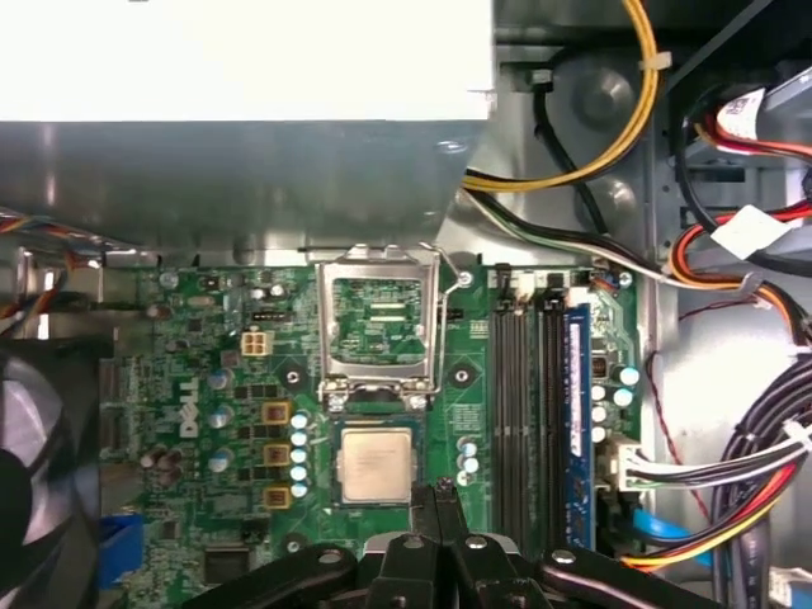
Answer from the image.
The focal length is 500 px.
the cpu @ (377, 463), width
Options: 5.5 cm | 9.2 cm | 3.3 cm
3.3 cm
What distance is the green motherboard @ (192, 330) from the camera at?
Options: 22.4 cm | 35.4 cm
22.4 cm
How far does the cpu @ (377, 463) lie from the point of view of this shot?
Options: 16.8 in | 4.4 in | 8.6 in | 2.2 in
8.6 in
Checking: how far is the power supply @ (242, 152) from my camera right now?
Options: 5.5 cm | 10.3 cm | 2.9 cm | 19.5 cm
10.3 cm
